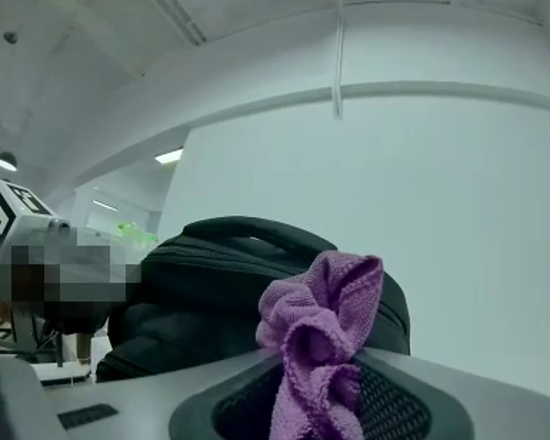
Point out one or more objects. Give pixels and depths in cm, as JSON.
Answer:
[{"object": "cloth", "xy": [316, 425], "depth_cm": 7.1}, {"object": "backpack", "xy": [219, 260], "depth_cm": 15.9}]

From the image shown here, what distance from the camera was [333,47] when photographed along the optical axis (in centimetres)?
108.2

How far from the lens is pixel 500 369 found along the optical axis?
1.137ft

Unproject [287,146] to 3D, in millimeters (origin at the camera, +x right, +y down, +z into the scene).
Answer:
(53, -348, 1005)

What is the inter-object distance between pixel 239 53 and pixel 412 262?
1869mm

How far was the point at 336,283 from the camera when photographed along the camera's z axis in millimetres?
102

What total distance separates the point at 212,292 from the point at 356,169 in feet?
2.597

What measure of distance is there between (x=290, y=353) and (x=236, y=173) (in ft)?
3.497

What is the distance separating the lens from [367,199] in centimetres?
75.0

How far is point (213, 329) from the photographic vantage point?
153mm

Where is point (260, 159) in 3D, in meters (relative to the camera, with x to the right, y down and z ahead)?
(-0.074, -0.294, 1.053)

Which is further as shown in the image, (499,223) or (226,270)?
(499,223)

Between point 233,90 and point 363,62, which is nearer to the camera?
point 363,62

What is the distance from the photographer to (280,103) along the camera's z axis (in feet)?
3.700

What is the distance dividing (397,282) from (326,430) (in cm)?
67.3

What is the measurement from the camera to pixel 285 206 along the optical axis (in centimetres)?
90.1

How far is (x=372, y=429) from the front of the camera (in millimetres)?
62
